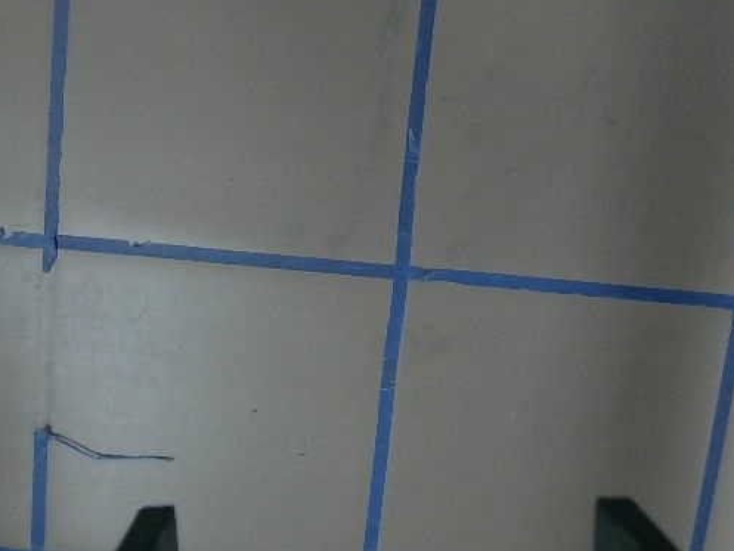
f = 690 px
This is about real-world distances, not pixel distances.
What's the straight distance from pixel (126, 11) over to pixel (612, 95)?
32.9 cm.

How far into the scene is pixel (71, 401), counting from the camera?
48.6 cm.

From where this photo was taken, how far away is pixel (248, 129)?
46.2 cm.

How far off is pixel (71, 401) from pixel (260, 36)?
29.0 cm.

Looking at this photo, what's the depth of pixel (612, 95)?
46.7 cm.

